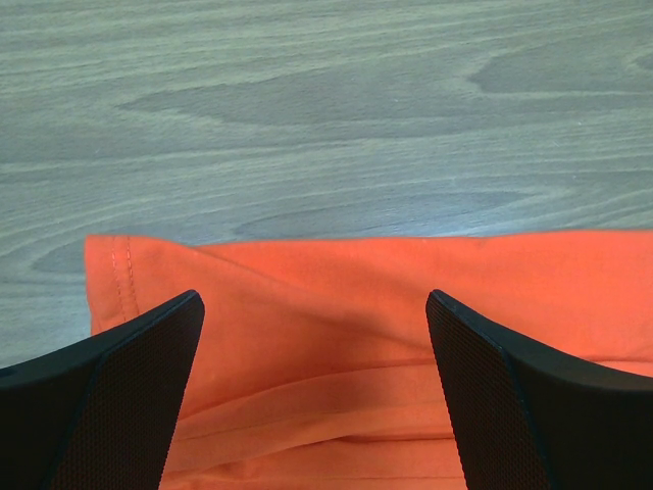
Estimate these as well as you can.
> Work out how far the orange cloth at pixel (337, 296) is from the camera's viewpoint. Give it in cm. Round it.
19
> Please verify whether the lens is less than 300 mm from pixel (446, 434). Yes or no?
yes
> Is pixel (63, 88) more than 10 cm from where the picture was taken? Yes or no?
yes
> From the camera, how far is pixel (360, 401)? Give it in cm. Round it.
18
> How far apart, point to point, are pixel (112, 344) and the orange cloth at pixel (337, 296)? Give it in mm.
114
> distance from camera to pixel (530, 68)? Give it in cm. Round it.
23
